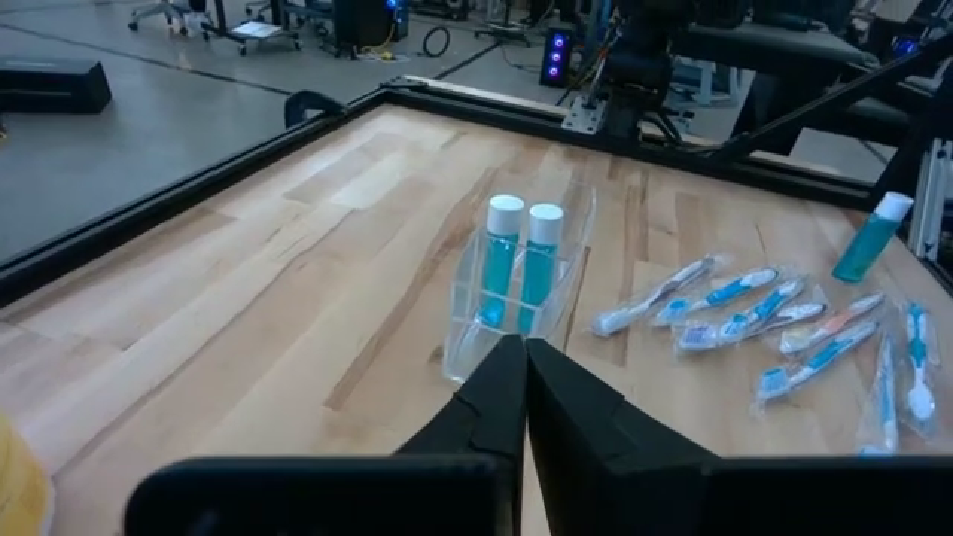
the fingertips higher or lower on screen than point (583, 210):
lower
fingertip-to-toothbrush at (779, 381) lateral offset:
right by 7.5 inches
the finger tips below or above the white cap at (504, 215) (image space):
below
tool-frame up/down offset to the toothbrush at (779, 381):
down by 4.9 inches
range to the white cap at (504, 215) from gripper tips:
8.1 inches
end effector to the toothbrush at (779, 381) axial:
7.2 inches
